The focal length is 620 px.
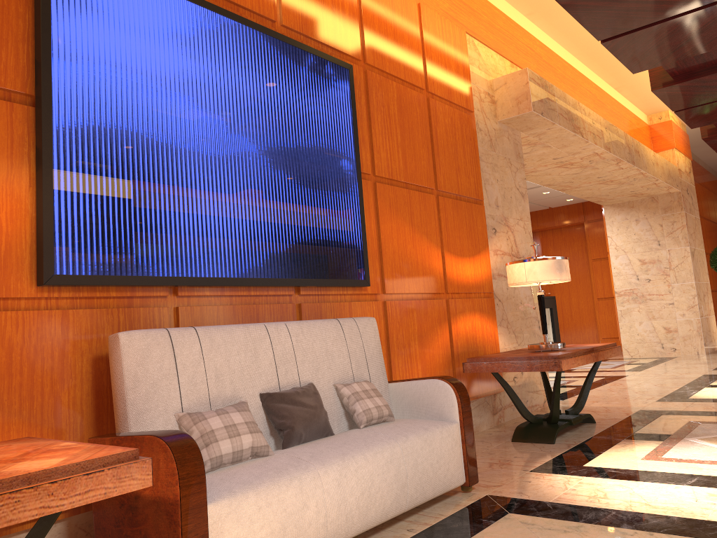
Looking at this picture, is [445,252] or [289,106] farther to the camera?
[445,252]

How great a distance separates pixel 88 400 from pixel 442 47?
156 inches

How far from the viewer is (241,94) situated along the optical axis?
10.7ft

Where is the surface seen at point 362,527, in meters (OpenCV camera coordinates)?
(0.02, 1.13, 2.49)

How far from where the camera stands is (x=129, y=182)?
2671 mm

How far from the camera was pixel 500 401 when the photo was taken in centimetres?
519

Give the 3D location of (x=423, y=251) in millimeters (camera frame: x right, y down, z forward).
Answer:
(471, 56, 4510)

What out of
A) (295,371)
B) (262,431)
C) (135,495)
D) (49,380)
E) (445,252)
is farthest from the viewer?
(445,252)

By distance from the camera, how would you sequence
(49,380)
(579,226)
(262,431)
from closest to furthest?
(49,380) < (262,431) < (579,226)

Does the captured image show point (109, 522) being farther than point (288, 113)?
No

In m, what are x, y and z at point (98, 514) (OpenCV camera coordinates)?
(-0.91, 0.94, 2.16)

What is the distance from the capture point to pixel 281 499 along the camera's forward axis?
2.19 m

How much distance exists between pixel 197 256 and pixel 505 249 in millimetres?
3492

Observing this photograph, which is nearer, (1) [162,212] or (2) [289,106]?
(1) [162,212]

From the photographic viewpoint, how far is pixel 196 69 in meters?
3.05

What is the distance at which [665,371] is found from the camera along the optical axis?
8.13 m

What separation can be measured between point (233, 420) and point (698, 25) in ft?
17.5

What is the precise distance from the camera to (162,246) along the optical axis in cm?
275

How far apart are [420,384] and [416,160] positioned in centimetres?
189

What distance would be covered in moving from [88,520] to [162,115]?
173 centimetres

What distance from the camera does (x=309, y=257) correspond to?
11.4 ft

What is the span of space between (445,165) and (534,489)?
8.55 feet

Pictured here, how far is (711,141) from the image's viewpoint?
9495 mm
